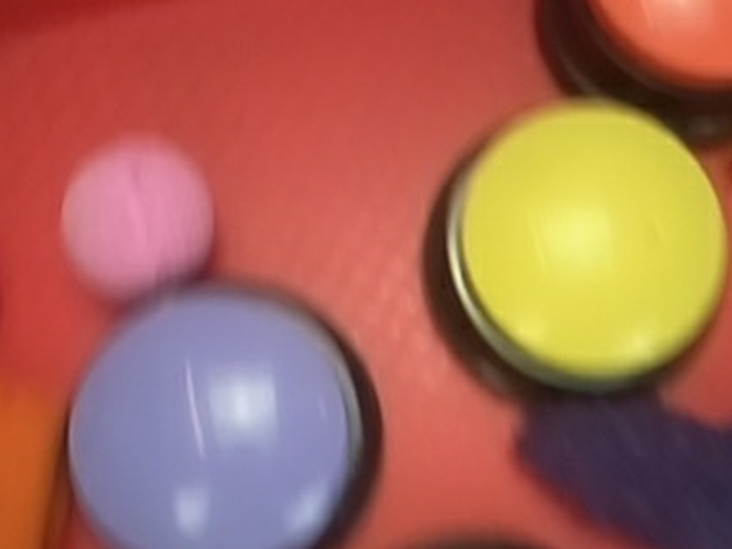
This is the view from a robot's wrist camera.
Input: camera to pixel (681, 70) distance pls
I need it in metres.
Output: 0.237 metres
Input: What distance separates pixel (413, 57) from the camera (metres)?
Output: 0.274 metres
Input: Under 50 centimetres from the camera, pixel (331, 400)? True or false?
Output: True
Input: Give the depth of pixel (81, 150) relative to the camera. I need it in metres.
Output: 0.268 metres
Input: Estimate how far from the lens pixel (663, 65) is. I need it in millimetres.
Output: 238 millimetres
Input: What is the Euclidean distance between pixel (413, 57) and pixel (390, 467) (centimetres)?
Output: 12.7 centimetres
